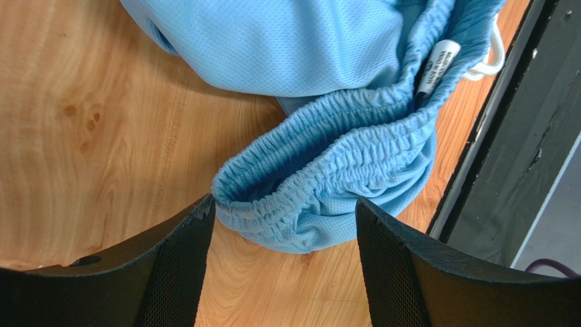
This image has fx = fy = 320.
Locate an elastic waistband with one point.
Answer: column 323, row 188
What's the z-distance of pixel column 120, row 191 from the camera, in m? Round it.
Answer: 0.17
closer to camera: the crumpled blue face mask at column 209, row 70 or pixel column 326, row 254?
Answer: no crumpled blue face mask visible
